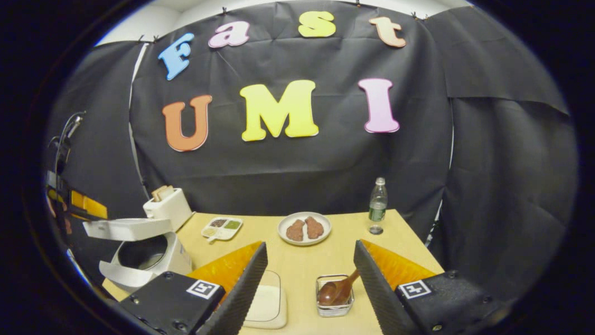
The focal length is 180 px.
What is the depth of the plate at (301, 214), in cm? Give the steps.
Actual span ≈ 20.4 cm
Opposite edges: (277, 228), (331, 228)
Apparent span = 331 − 277 = 54 px
Depth = focal length × actual span / apparent span = 180 × 20.4 / 54 = 68.0 cm
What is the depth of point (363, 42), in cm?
69.2
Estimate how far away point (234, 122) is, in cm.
78.0
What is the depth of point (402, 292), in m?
0.061
